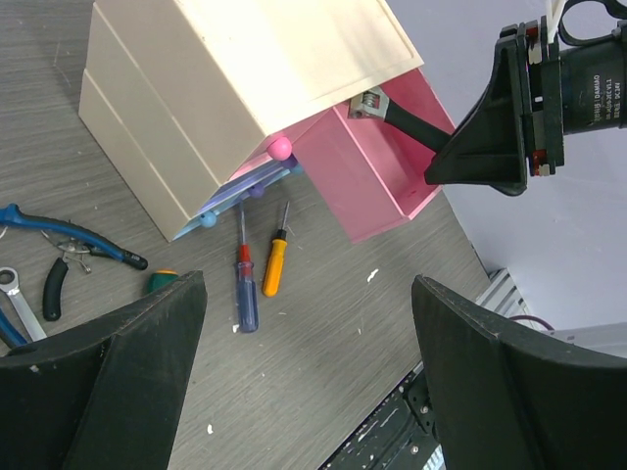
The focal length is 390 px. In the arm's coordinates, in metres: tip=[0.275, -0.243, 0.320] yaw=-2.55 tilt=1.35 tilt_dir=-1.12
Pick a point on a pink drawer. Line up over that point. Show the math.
Pink drawer: at (362, 164)
Where the gripper would land: (143, 358)
Error right in the picture: about 0.095 m
Error up in the picture: about 0.135 m
Picture right, in the arm's axes = (cos(yaw), sin(yaw)) = (cos(-2.55), sin(-2.55)) = (-0.830, -0.558)
Picture up, in the arm's axes = (-sin(yaw), cos(yaw)) = (0.558, -0.830)
Move = error right * picture right + error up * picture up = 0.095 * (-0.830, -0.558) + 0.135 * (0.558, -0.830) = (-0.004, -0.165) m
Goal = tip + move = (0.275, -0.243) + (-0.004, -0.165) = (0.271, -0.408) m
Distance to move = sqrt((-0.004)^2 + (-0.165)^2) = 0.165 m
Already lined up (within 0.02 m)? 0.165 >= 0.02, so no
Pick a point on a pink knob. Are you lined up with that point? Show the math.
Pink knob: at (279, 149)
Where the gripper would land: (143, 358)
Error right in the picture: about 0.032 m
Error up in the picture: about 0.136 m
Picture right, in the arm's axes = (cos(yaw), sin(yaw)) = (cos(-2.55), sin(-2.55)) = (-0.830, -0.558)
Picture up, in the arm's axes = (-sin(yaw), cos(yaw)) = (0.558, -0.830)
Move = error right * picture right + error up * picture up = 0.032 * (-0.830, -0.558) + 0.136 * (0.558, -0.830) = (0.049, -0.131) m
Goal = tip + move = (0.275, -0.243) + (0.049, -0.131) = (0.324, -0.374) m
Distance to move = sqrt(0.049^2 + (-0.131)^2) = 0.140 m
Lined up (within 0.02 m)? 0.140 >= 0.02, so no
